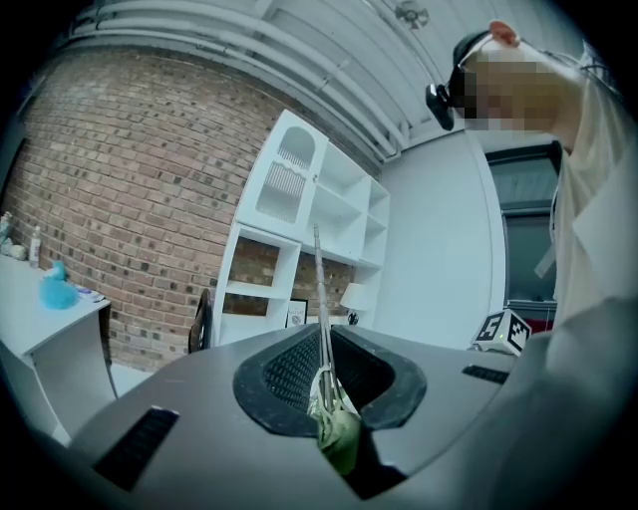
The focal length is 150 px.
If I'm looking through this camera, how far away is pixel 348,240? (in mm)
981 mm

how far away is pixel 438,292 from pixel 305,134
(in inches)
51.1 in

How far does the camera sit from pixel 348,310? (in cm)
130.0 cm

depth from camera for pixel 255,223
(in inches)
21.1 in

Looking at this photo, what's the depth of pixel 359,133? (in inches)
47.8 in

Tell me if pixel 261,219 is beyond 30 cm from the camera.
Yes

